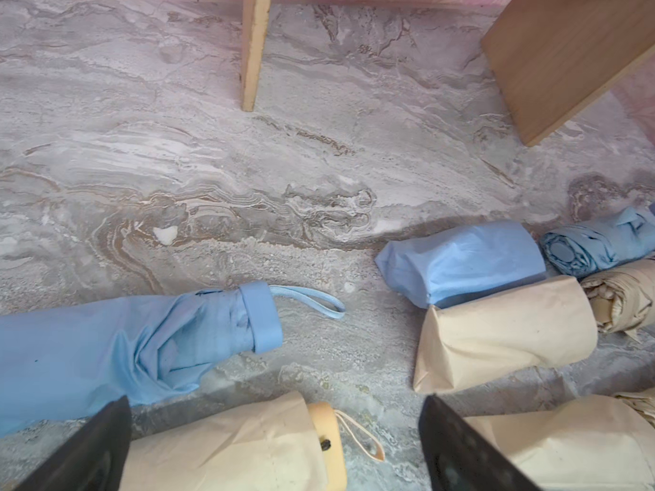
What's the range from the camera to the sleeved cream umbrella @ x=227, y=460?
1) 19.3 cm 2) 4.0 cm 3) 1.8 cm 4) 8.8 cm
1

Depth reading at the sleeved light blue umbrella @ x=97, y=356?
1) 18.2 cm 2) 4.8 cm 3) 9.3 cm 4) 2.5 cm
1

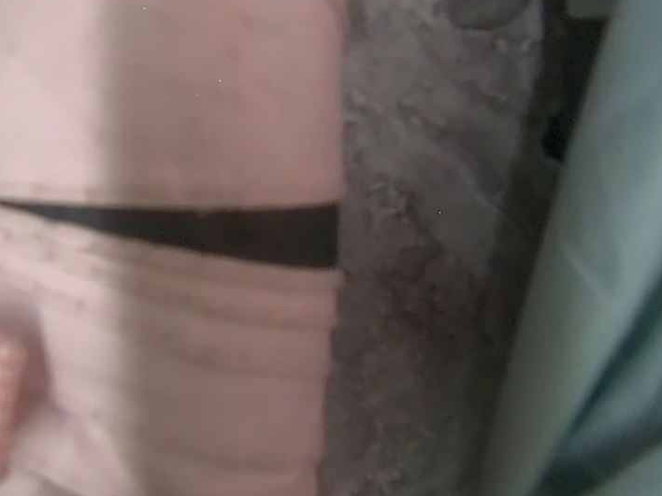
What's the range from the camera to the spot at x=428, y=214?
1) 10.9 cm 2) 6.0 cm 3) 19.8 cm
1

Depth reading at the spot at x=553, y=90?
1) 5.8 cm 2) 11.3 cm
2

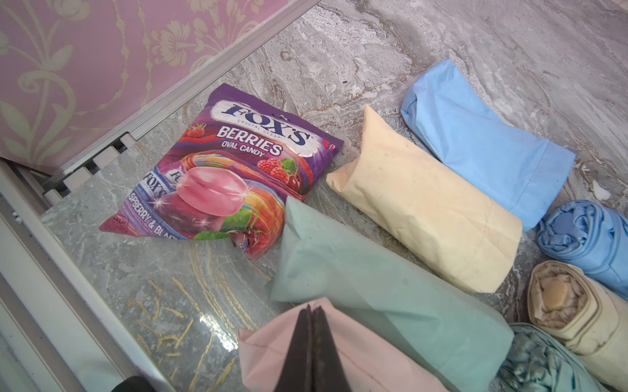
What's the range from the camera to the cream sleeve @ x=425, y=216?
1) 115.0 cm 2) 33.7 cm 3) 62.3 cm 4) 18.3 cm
4

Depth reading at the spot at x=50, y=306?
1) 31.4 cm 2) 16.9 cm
2

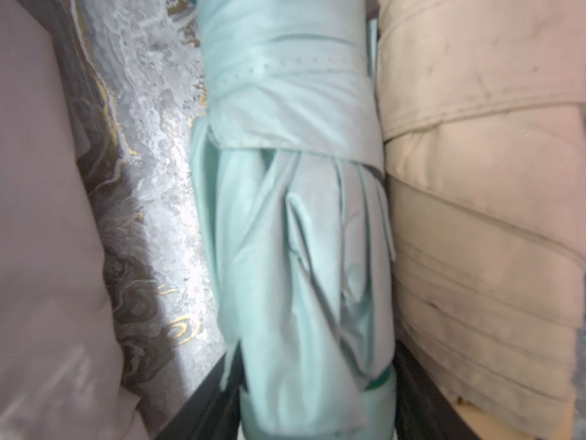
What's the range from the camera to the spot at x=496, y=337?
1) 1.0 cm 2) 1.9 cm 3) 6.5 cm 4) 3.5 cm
3

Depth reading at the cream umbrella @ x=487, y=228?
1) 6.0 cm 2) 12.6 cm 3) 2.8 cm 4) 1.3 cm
1

